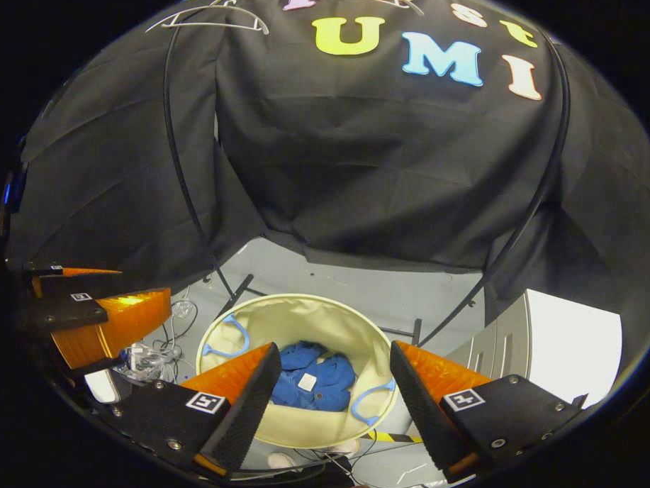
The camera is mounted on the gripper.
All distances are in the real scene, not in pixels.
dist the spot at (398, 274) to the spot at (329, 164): 68 cm
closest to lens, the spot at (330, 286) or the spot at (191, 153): The spot at (191, 153)
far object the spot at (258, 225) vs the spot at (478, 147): The spot at (258, 225)
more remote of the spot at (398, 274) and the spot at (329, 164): The spot at (398, 274)
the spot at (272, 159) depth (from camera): 92 cm
